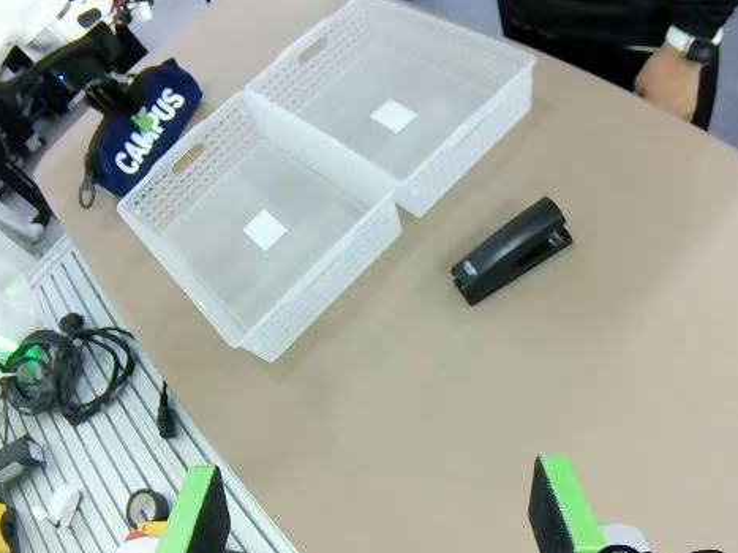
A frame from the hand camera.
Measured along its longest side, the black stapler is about 11.6 centimeters.
